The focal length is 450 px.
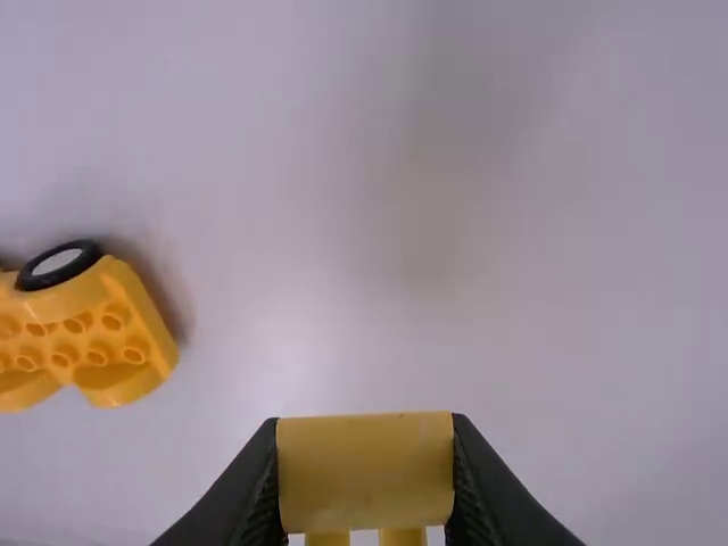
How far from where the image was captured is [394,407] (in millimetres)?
207

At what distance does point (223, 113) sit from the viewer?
134 mm

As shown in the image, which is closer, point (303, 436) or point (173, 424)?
point (303, 436)

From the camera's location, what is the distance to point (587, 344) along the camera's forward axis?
0.17 metres

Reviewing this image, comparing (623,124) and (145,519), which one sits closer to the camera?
(623,124)

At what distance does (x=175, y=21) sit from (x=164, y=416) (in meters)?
0.18

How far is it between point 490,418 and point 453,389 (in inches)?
1.05

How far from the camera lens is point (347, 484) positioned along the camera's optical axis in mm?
81

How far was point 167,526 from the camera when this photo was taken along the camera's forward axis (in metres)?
0.30

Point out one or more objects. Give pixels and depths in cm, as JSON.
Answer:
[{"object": "studs", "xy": [97, 353], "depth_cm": 17.0}]

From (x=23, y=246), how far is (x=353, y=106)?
13.9 centimetres

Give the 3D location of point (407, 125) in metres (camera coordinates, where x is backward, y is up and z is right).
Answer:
(-0.131, 0.045, 0.012)

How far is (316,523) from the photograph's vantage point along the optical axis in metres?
0.08

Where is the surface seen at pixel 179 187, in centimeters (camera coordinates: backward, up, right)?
(-14.9, 3.1, -6.3)

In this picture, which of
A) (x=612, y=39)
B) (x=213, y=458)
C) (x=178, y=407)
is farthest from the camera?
(x=213, y=458)

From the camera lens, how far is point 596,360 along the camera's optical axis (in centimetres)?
18.0

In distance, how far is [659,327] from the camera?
6.59 inches

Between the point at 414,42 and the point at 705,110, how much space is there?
0.08m
